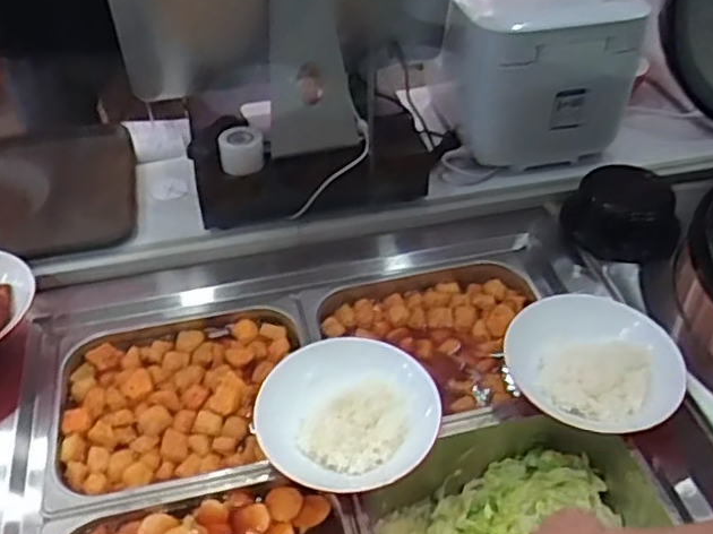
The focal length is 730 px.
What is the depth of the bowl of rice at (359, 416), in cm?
79.8
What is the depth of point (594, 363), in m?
0.824
